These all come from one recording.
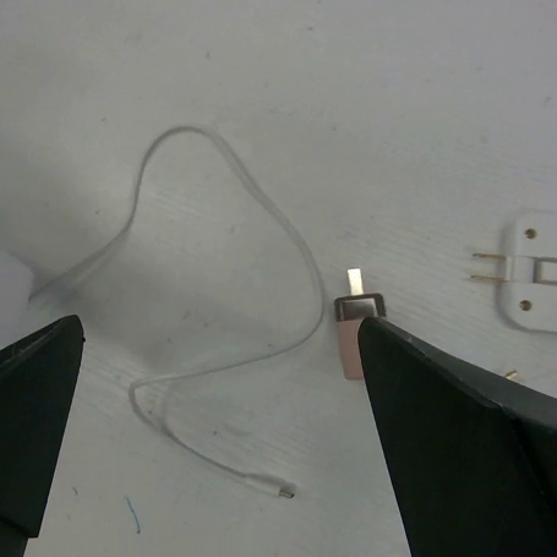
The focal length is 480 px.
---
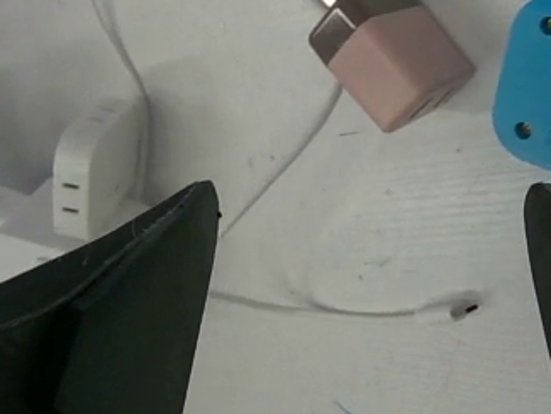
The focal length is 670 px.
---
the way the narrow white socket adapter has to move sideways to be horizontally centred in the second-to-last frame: left.
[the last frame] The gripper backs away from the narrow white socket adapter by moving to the right.
